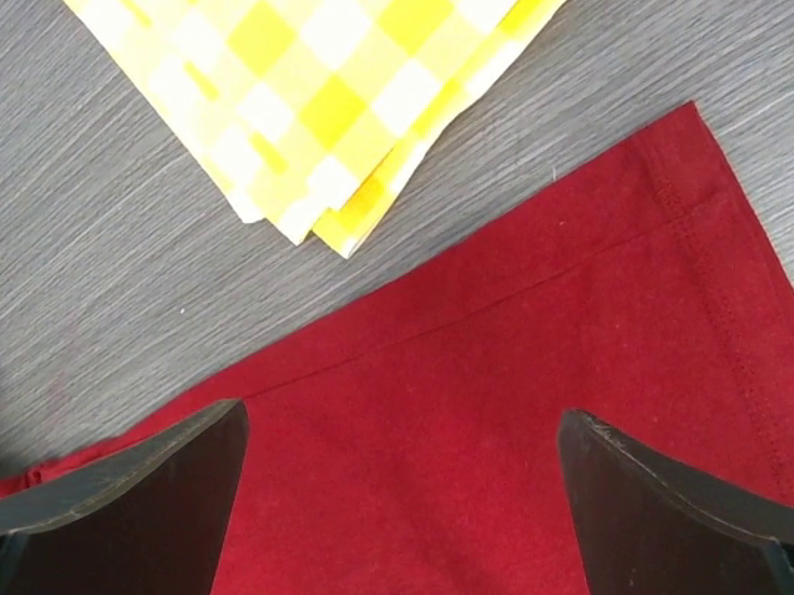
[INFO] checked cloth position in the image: 319,87
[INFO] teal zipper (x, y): not in frame
